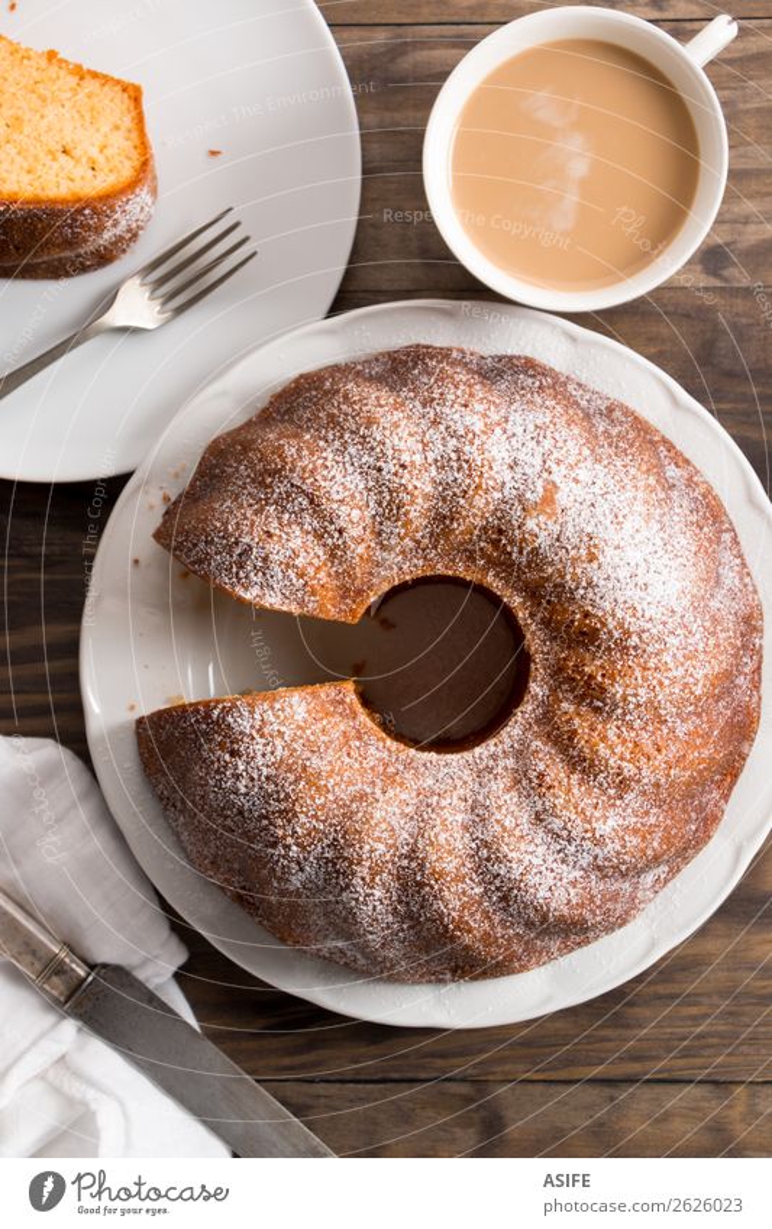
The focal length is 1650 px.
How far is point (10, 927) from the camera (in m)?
0.590
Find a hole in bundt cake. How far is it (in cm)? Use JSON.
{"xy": [442, 663], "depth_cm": 59.6}
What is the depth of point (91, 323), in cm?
60.5
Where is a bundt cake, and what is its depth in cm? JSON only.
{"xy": [577, 720], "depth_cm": 55.0}
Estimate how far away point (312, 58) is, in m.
0.603
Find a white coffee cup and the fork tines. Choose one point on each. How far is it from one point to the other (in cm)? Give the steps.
White coffee cup: pixel (632, 41), depth ~ 56.9 cm
Fork tines: pixel (191, 265), depth ~ 61.1 cm
Gap across the image ~ 17.1 cm
Depth gap = 61.1 - 56.9 = 4.2 cm
Straight-line distance = sqrt(gap across the image**2 + depth gap**2) = sqrt(17.1**2 + 4.2**2) = 17.6 cm
